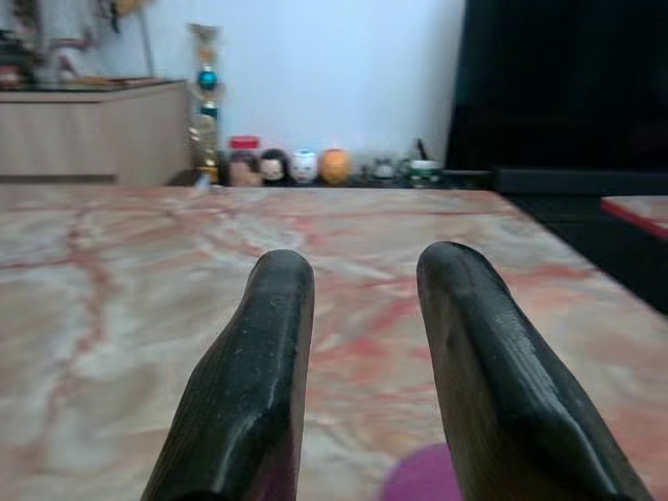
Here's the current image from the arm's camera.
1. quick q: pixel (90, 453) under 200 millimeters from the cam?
no
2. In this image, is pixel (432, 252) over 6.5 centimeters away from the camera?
yes
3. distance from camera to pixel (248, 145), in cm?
131.7 centimeters
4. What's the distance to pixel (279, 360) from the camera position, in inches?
2.5 inches
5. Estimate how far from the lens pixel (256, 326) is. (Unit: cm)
6.9 centimeters
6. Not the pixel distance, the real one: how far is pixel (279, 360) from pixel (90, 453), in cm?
28.7 centimeters
